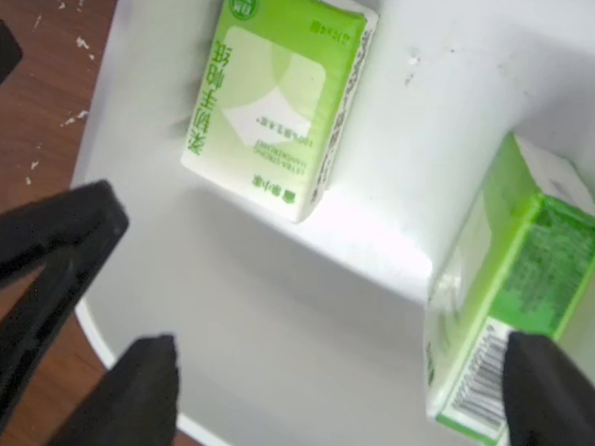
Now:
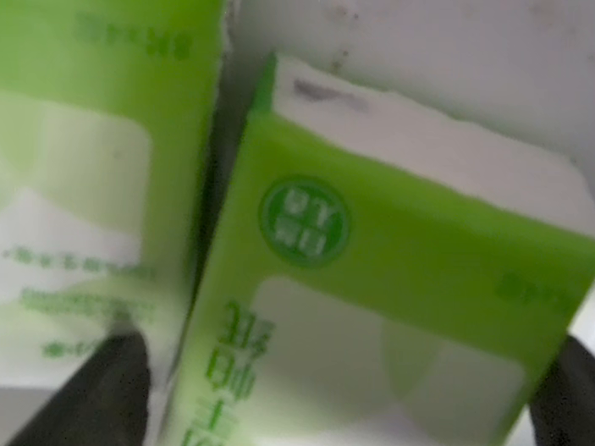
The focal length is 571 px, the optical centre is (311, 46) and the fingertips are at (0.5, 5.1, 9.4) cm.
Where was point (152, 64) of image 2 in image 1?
[332, 43]
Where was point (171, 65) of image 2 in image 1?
[338, 45]
